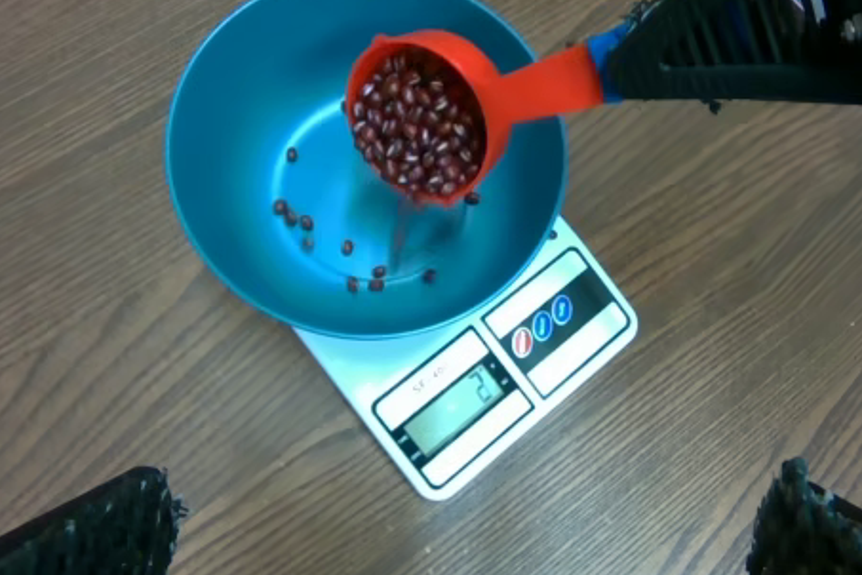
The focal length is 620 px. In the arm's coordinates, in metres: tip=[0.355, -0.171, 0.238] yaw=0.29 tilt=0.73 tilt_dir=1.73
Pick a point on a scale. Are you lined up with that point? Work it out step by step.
Scale: at (455, 387)
Where the gripper would land if lowered vertically: (422, 467)
Offset right in the picture ~ 0.016 m
Offset up in the picture ~ 0.041 m
Picture right, in the arm's axes = (cos(yaw), sin(yaw)) = (cos(0.29), sin(0.29)) = (0.958, 0.286)
Picture up, in the arm's axes = (-sin(yaw), cos(yaw)) = (-0.286, 0.958)
Move = offset right * picture right + offset up * picture up = 0.016 * (0.958, 0.286) + 0.041 * (-0.286, 0.958) = (0.004, 0.044) m
New position = tip + move = (0.355, -0.171) + (0.004, 0.044) = (0.359, -0.127) m
Length of the move = sqrt(0.004**2 + 0.044**2) = 0.044 m
Lined up (within 0.02 m)? 0.044 >= 0.02, so no
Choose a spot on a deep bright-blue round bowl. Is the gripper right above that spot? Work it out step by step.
Deep bright-blue round bowl: at (259, 86)
Where the gripper would land if lowered vertically: (422, 467)
Offset right in the picture ~ -0.085 m
Offset up in the picture ~ 0.174 m
Picture right, in the arm's axes = (cos(yaw), sin(yaw)) = (cos(0.29), sin(0.29)) = (0.958, 0.286)
Picture up, in the arm's axes = (-sin(yaw), cos(yaw)) = (-0.286, 0.958)
Move = offset right * picture right + offset up * picture up = -0.085 * (0.958, 0.286) + 0.174 * (-0.286, 0.958) = (-0.131, 0.142) m
New position = tip + move = (0.355, -0.171) + (-0.131, 0.142) = (0.224, -0.029) m
Length of the move = sqrt((-0.131)**2 + 0.142**2) = 0.193 m
Lined up (within 0.02 m)? 0.193 >= 0.02, so no
